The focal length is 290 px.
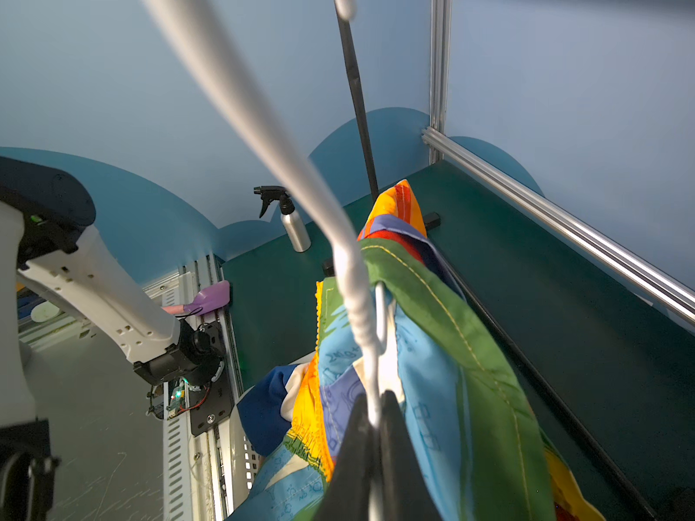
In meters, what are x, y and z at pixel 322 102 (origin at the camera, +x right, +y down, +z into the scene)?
(-0.057, -0.355, 0.693)

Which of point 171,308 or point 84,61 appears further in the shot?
point 171,308

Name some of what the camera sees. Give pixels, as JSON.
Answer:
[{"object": "white wire hanger", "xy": [357, 293]}]

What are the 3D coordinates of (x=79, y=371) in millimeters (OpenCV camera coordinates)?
(-567, 218, 675)

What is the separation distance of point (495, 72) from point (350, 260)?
757mm

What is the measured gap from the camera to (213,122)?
24.97 inches

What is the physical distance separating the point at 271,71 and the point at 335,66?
0.145m

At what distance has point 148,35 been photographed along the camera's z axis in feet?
1.713

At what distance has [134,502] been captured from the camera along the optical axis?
19.54 inches

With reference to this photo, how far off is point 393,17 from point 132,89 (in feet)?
1.856

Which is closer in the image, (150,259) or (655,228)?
(655,228)

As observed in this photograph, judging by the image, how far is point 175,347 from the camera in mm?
474

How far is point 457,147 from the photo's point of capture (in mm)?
812

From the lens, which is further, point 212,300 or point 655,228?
point 212,300

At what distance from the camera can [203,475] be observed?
500mm

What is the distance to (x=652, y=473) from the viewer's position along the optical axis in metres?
0.378

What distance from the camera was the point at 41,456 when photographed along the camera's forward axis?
8.95 inches

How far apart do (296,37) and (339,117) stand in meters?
0.185
